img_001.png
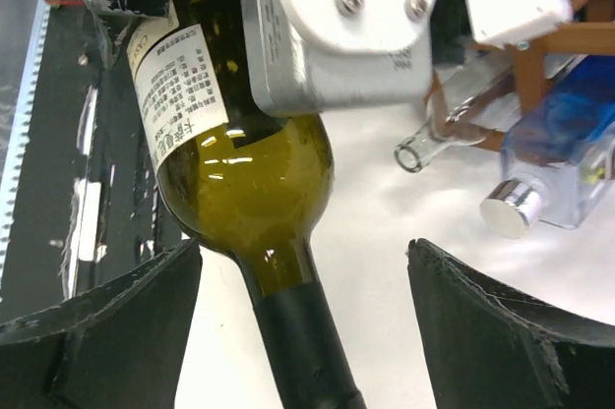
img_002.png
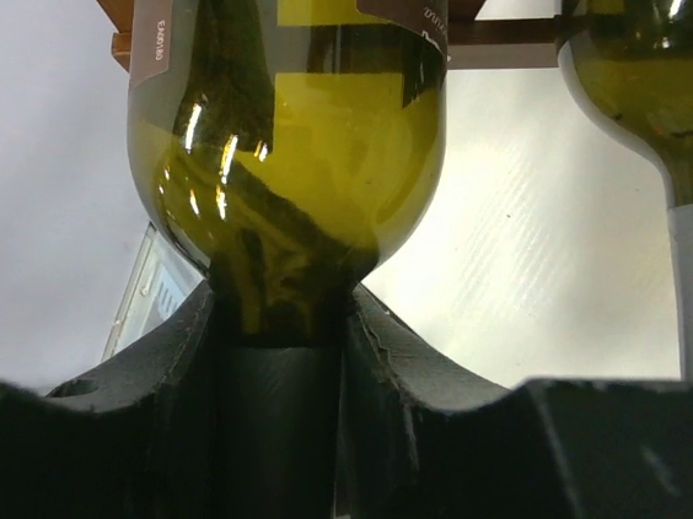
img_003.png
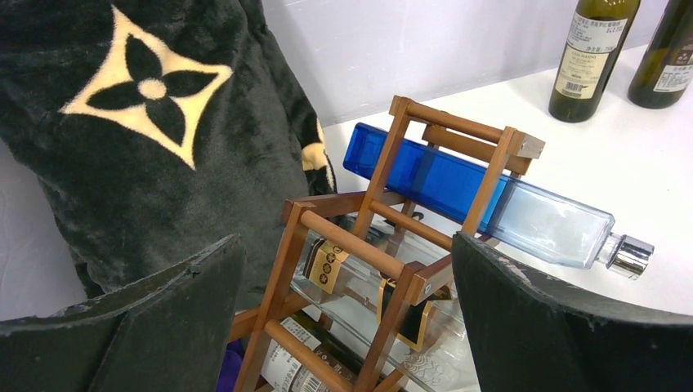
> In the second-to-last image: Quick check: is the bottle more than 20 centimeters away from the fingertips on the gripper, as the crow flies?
No
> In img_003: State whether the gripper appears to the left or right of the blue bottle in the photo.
Left
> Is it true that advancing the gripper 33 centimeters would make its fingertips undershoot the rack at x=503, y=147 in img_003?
No
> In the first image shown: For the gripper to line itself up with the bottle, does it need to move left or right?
Left
